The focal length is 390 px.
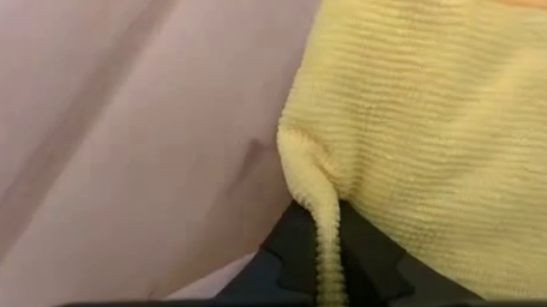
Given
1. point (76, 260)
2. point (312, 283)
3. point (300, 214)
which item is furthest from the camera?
point (76, 260)

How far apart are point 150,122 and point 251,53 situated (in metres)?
0.040

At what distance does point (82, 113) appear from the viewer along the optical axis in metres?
0.122

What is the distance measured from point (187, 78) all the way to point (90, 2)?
0.128ft

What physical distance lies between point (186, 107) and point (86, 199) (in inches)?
1.62

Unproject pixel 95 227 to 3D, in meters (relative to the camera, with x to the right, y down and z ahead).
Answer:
(-0.054, 0.022, 0.119)

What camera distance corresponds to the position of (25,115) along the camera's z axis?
120 mm

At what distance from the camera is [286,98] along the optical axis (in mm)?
129

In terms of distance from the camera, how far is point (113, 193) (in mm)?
121

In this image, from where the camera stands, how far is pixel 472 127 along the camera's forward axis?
0.097m

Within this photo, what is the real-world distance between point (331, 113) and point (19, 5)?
0.340 ft

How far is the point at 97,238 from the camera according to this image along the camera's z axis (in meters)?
0.119

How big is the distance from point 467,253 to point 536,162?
30 mm

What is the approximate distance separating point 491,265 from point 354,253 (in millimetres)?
49

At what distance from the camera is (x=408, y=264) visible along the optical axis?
70 millimetres

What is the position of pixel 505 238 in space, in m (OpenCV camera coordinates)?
(0.060, 0.022, 0.099)

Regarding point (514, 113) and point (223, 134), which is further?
point (223, 134)

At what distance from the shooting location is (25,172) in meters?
0.118

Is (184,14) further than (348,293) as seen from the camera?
Yes

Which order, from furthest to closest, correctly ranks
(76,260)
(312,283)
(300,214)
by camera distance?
(76,260) → (300,214) → (312,283)

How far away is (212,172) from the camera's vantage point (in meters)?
0.125

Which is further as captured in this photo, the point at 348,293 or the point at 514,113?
the point at 514,113

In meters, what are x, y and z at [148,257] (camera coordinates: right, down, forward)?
(-0.038, 0.032, 0.120)
